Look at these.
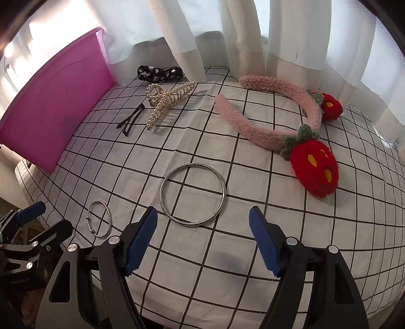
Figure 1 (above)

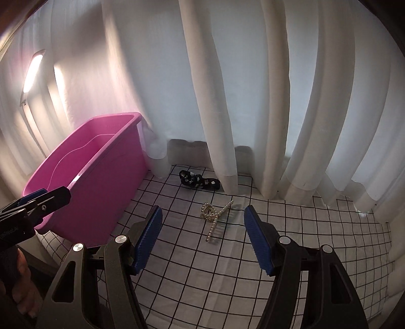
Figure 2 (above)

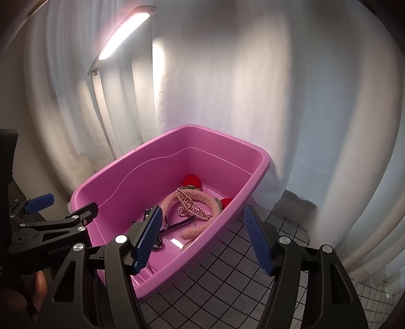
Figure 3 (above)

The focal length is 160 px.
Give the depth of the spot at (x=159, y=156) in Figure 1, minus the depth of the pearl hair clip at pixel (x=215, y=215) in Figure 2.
-122mm
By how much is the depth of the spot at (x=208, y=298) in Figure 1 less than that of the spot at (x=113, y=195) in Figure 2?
195mm
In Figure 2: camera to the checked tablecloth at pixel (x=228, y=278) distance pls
248mm
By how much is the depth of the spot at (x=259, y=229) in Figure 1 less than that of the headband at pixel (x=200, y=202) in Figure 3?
348mm
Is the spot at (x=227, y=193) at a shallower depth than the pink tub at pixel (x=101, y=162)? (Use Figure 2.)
no
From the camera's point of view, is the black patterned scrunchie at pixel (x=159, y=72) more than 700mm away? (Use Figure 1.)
no
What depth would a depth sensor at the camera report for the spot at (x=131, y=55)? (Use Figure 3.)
340mm
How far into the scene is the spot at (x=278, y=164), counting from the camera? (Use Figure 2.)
290mm
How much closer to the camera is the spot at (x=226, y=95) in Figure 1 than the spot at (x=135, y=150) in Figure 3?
87mm
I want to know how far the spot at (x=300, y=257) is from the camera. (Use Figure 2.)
58mm
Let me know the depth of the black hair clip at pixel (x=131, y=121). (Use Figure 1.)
242mm
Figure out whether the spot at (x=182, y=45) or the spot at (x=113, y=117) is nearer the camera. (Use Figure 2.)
the spot at (x=182, y=45)
